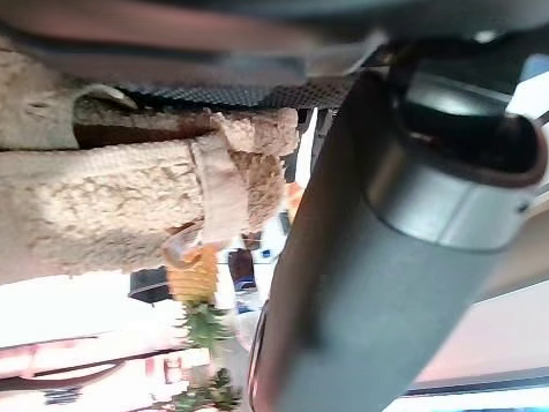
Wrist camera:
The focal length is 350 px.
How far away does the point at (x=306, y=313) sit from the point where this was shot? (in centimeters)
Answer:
7.5
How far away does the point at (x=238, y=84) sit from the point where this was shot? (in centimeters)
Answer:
6.4
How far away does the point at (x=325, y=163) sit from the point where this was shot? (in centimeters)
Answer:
6.7
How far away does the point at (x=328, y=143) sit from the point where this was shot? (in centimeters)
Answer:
6.7
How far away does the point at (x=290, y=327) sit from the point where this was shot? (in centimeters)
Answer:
8.1
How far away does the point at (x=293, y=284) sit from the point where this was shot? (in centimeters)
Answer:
7.7
